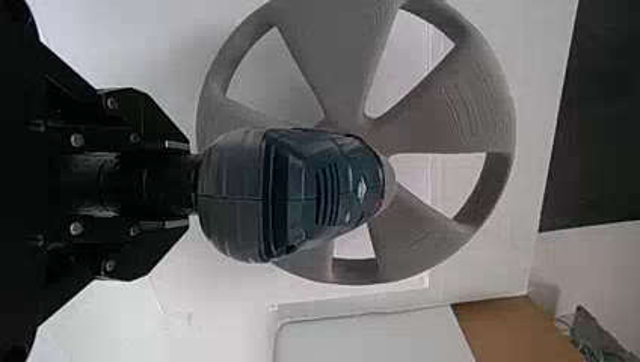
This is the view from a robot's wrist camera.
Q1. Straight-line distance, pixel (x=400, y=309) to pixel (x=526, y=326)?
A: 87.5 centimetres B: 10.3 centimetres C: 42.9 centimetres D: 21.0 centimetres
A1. C: 42.9 centimetres

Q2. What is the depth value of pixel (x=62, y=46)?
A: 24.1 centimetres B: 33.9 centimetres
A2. B: 33.9 centimetres

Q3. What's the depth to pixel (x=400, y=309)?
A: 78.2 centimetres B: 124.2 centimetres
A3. B: 124.2 centimetres

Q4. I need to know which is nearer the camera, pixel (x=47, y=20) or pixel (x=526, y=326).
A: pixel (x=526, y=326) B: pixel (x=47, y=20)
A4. B: pixel (x=47, y=20)

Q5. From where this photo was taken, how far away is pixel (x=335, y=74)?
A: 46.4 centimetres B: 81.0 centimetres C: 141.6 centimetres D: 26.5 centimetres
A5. D: 26.5 centimetres

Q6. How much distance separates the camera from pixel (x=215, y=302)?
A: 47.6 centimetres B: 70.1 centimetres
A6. A: 47.6 centimetres

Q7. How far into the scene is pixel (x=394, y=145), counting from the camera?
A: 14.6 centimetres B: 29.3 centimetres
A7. B: 29.3 centimetres

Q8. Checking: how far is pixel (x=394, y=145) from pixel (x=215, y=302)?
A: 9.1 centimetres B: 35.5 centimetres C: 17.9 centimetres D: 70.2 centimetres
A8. B: 35.5 centimetres

